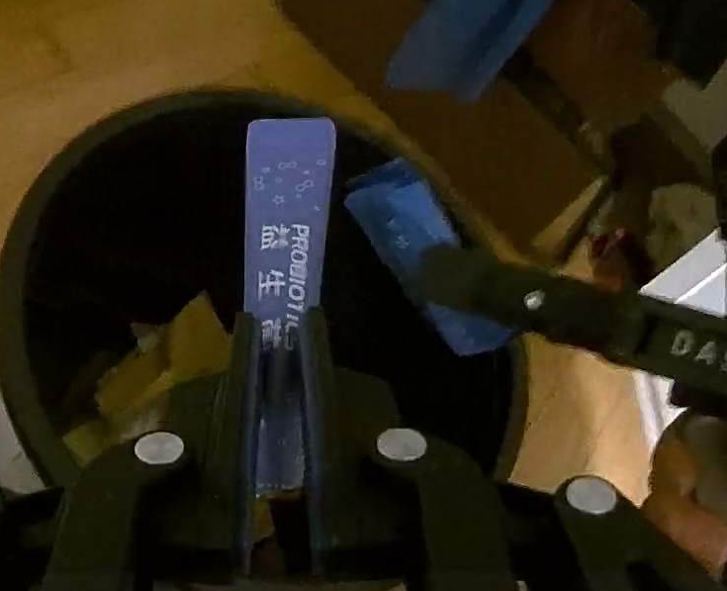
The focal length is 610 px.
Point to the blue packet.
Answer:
(407, 214)

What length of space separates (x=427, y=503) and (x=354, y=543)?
11mm

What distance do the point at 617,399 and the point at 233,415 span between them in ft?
3.40

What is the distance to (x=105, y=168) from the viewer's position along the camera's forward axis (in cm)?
28.9

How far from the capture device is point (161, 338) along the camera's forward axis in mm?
467

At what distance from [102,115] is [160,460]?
0.86 metres

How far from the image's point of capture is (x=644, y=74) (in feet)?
2.51

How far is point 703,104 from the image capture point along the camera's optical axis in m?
1.26

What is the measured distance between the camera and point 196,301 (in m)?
0.48

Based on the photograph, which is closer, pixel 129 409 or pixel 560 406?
pixel 129 409

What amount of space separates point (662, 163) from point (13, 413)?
146.7 centimetres

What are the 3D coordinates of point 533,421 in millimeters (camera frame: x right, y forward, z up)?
(259, 890, -196)

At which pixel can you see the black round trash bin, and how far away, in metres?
(55, 214), 0.258 metres

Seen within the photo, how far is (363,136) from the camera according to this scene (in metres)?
0.36

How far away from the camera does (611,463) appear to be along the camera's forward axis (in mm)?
922

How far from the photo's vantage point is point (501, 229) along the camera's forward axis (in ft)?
3.42

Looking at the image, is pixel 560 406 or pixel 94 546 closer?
pixel 94 546

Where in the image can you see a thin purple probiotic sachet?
(288, 214)

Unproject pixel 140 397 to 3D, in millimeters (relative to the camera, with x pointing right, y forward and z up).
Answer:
(-167, 443, -83)
